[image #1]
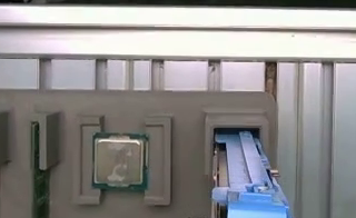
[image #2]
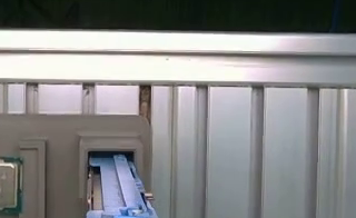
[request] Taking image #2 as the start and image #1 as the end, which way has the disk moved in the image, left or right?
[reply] Right
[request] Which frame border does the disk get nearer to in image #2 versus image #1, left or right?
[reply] Left
